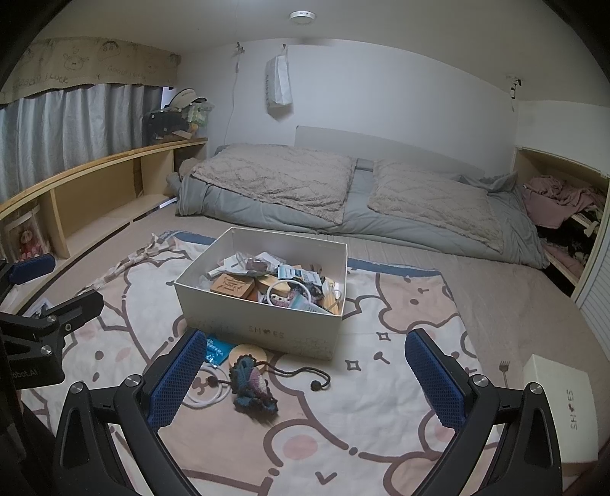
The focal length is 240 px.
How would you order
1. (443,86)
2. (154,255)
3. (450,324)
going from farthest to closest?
(443,86)
(154,255)
(450,324)

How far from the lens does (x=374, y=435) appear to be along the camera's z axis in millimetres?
266

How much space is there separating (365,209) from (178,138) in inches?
40.45

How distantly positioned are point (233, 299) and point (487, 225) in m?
1.05

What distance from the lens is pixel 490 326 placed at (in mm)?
477

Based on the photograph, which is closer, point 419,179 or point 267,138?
point 419,179

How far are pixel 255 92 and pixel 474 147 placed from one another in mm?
1284

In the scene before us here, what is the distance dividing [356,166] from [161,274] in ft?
3.29

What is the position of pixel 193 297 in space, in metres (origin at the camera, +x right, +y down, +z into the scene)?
(-0.198, 0.060, 0.373)

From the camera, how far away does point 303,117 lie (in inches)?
42.87

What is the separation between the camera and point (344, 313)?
1.666ft

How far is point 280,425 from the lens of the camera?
0.28 meters

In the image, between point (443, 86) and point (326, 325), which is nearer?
point (326, 325)

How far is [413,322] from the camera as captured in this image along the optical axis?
1.605 feet

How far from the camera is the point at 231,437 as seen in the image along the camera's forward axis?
24.8cm

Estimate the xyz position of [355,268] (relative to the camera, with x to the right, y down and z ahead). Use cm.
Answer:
(13.6, 1.8, 64.8)

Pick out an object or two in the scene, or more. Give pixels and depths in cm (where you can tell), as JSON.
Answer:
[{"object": "white shoe box", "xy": [263, 324], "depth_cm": 37.6}, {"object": "box lid", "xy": [559, 405]}, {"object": "blue packet", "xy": [218, 349], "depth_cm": 37.2}, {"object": "round wooden coaster", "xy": [251, 350], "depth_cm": 38.3}, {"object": "small fork", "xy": [504, 370]}, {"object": "white cable coil", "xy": [208, 395]}]

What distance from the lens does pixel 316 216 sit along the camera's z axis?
89.4 cm
